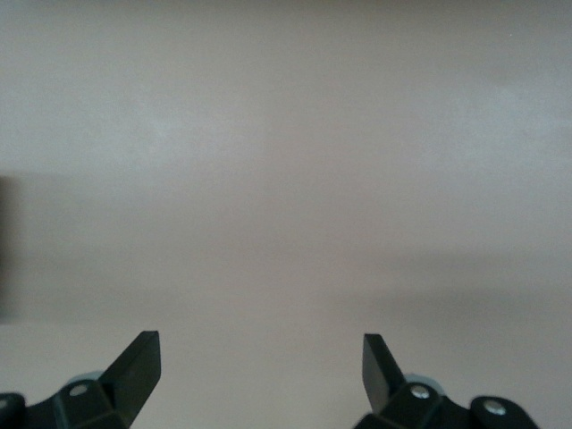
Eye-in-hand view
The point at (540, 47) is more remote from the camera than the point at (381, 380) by 39cm.
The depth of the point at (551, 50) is 51cm.
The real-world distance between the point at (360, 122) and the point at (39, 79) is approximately 52cm.
